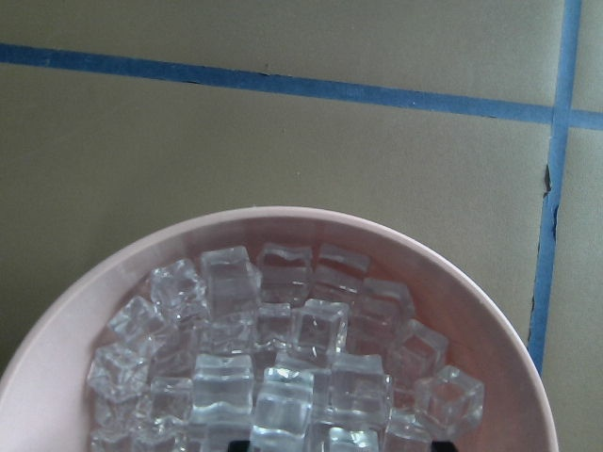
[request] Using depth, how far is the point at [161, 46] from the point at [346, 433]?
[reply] 21.8 cm.
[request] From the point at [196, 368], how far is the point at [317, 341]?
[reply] 5.4 cm.
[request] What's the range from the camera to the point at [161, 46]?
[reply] 24.0 cm.
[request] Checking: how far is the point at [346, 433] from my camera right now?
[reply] 18.9 cm.
